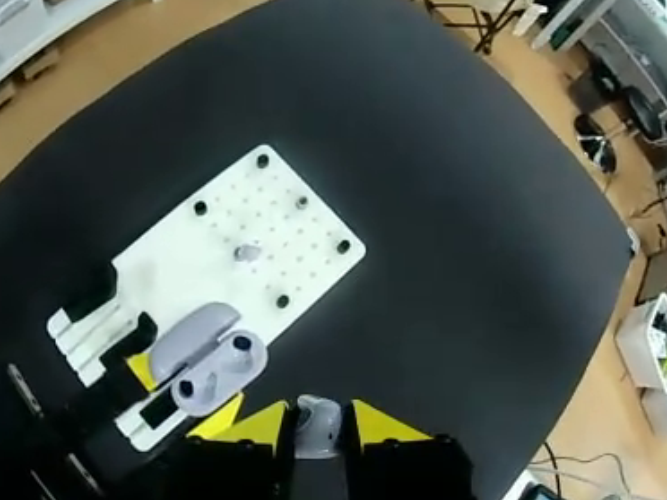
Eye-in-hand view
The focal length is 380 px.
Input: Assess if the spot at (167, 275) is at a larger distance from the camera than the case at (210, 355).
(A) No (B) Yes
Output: B
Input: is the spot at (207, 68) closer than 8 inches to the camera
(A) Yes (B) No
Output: B
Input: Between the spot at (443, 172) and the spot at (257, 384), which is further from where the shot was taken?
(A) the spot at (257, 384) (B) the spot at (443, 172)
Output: B
